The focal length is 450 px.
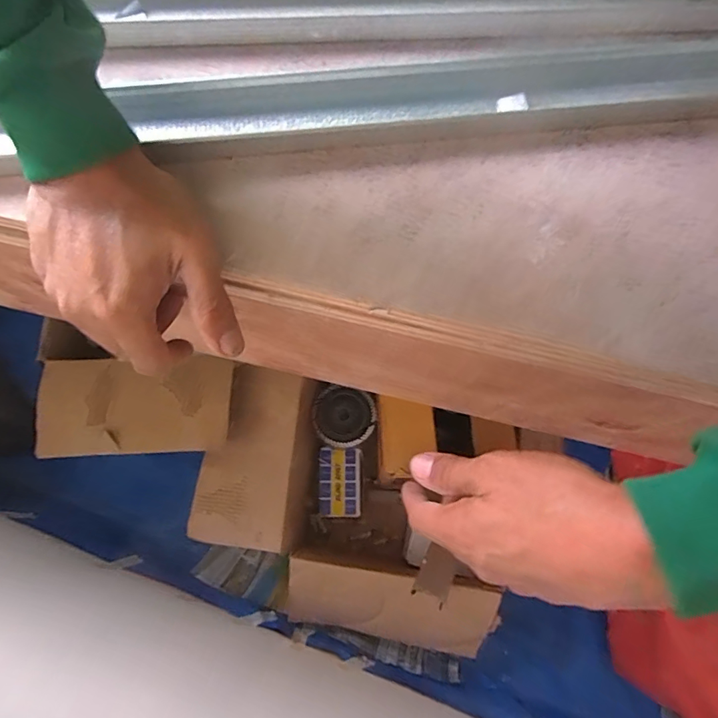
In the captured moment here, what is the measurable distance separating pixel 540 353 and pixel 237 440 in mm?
569

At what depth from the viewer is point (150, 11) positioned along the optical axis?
0.34 metres

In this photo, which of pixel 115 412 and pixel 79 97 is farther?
pixel 115 412

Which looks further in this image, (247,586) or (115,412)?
(247,586)

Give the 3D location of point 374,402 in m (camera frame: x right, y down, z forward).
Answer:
(0.029, 0.081, 0.836)

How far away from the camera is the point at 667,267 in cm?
28.4

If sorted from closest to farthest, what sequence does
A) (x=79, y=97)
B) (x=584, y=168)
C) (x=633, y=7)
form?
(x=79, y=97) < (x=584, y=168) < (x=633, y=7)

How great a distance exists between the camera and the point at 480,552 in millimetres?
244

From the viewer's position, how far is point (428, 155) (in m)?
0.31

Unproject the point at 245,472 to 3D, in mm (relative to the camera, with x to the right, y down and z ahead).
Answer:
(-184, 185, 734)

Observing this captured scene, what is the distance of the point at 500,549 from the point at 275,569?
2.426 feet

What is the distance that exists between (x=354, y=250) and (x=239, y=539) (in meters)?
0.60

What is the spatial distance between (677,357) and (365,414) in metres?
0.60

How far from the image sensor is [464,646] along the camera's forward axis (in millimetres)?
736

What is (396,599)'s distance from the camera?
2.265ft

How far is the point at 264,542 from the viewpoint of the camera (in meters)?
0.72

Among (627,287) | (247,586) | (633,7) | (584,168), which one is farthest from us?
(247,586)

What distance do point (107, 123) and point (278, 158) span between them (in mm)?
104

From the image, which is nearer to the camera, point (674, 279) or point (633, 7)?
point (674, 279)

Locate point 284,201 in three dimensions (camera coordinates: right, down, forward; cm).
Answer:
(-5.0, -10.5, 30.1)

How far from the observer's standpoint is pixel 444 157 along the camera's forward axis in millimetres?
312

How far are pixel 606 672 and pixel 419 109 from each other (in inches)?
39.03

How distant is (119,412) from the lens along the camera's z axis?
0.75m
